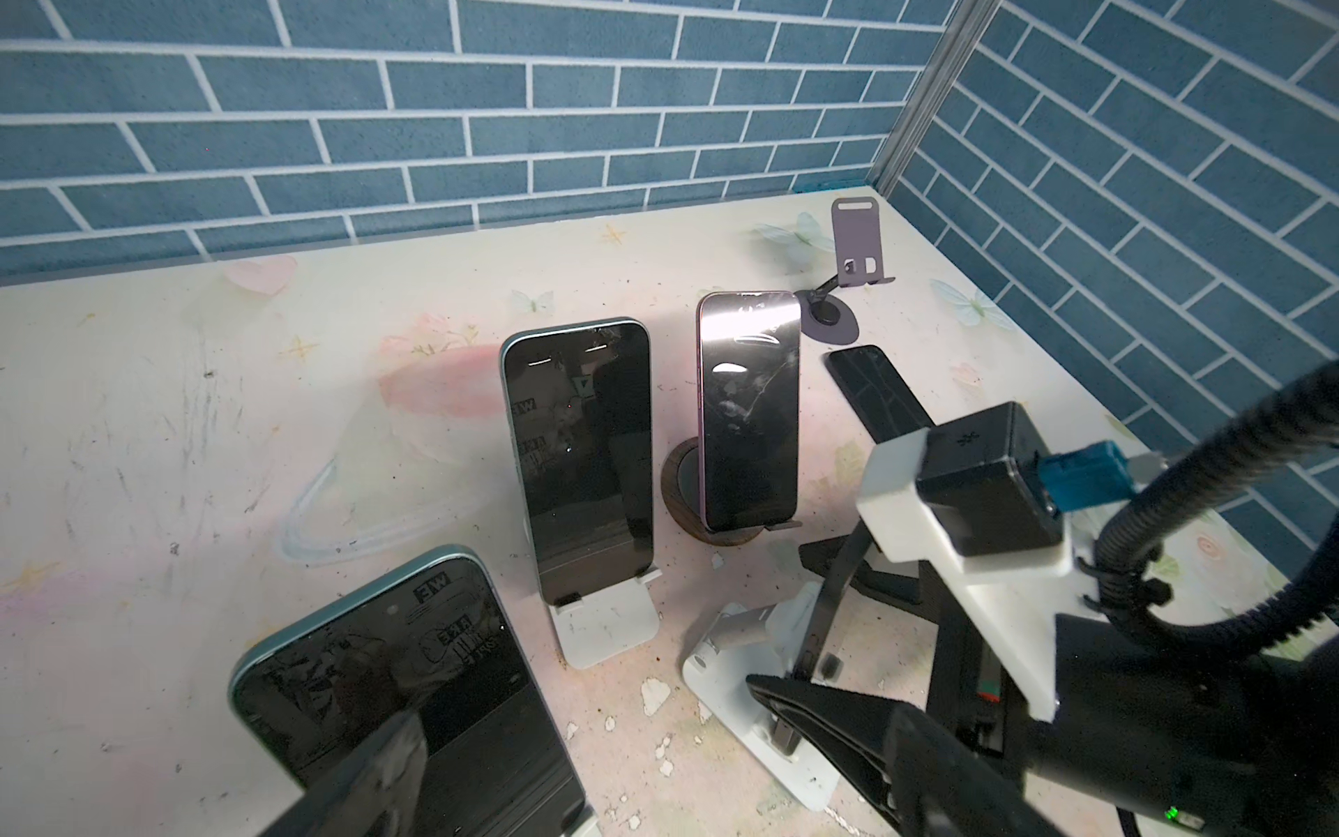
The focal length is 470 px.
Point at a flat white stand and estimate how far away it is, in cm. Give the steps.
Pixel: (606, 631)
Edge pixels: (559, 641), (653, 603)
Span in the image = sqrt((653 - 559)^2 + (641 - 603)^2) = 101 px
True span: about 6.4 cm
Distance from the camera = focal length * true span / span in the image = 470 * 6.4 / 101 = 29.8 cm
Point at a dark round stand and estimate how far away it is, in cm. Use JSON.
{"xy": [683, 492], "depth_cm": 35.8}
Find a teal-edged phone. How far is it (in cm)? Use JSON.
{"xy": [406, 690], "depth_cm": 15.0}
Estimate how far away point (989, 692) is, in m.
0.156
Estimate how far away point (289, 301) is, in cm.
39.3
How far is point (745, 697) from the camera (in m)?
0.292
